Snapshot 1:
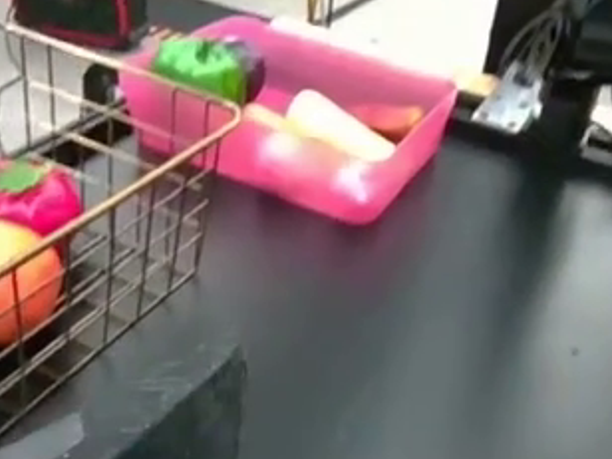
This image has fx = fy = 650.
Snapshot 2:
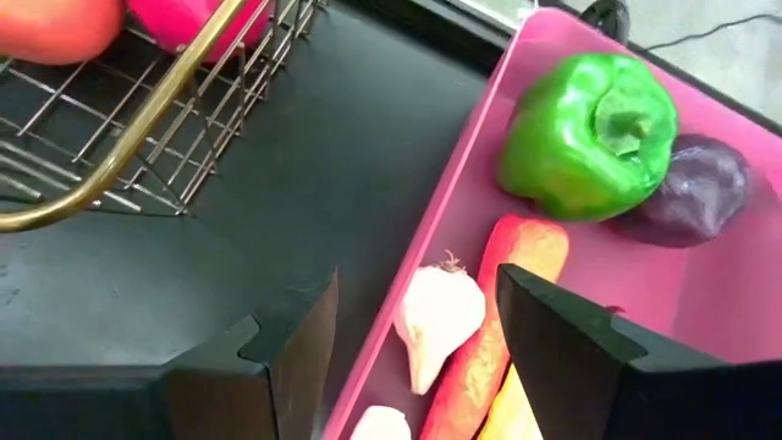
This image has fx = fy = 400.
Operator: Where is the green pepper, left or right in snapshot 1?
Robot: Left.
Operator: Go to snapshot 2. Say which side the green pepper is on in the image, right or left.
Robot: Right.
